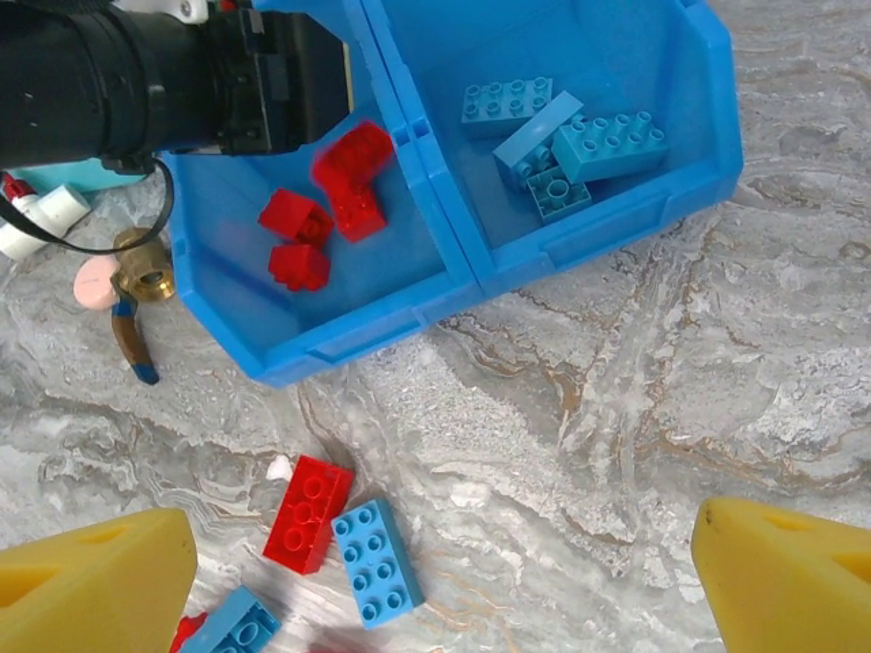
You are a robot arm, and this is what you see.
1. Between the brass fitting and the red lego, which sits closer to the tool tip?
a) the red lego b) the brass fitting
a)
2. does the tool need to go right to center on the bin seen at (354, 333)
a) Yes b) No
b)
3. What's the approach distance from the fingertips to the bin?
a) 48 millimeters b) 219 millimeters c) 466 millimeters d) 103 millimeters
b)
